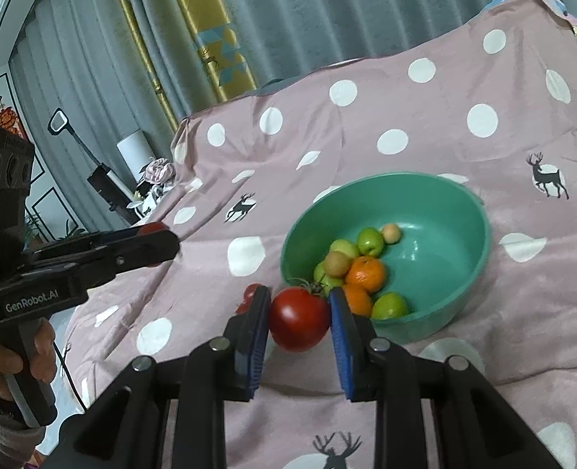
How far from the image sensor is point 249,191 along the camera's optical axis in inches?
23.60

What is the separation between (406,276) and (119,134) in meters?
1.734

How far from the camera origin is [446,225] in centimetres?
26.4

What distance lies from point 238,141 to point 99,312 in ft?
1.863

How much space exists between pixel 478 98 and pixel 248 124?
0.573 metres

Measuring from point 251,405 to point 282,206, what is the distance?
0.361 m

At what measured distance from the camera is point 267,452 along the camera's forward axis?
0.165 m

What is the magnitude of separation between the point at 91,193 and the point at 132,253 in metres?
2.341

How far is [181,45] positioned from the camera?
35.65 inches

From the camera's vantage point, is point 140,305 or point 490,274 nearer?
point 490,274

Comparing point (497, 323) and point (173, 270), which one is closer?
point (497, 323)

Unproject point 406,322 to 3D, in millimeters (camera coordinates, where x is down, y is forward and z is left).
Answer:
(60, 156, -79)

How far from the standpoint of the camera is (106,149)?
1.413m

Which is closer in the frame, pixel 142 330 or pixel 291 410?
pixel 291 410

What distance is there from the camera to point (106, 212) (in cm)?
187.9

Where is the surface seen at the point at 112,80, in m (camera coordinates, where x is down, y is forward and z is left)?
(-0.883, 1.068, 1.042)

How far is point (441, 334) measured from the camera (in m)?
0.200

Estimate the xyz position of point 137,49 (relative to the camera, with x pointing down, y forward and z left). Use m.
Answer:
(-0.946, 0.932, 0.800)

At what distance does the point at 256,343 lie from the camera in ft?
0.268

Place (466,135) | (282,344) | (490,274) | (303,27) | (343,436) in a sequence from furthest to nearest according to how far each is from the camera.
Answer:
(303,27) > (466,135) > (490,274) > (343,436) > (282,344)

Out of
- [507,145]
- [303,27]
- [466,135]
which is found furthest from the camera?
[303,27]

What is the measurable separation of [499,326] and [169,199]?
0.798 meters

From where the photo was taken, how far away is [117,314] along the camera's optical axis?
0.362 metres
